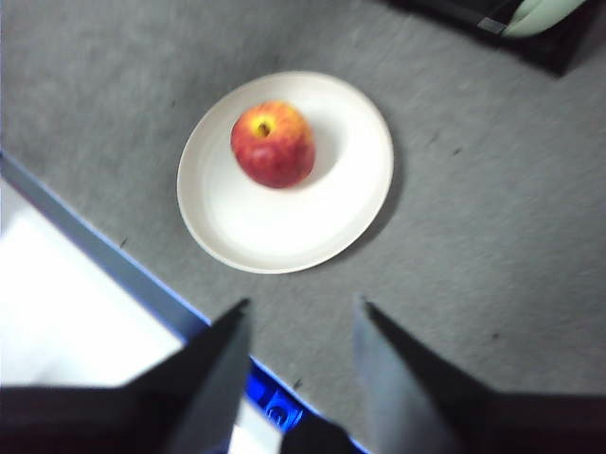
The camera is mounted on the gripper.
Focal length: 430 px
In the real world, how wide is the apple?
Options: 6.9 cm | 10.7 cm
6.9 cm
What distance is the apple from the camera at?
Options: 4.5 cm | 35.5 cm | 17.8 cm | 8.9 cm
35.5 cm
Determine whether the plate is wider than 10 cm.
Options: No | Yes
Yes
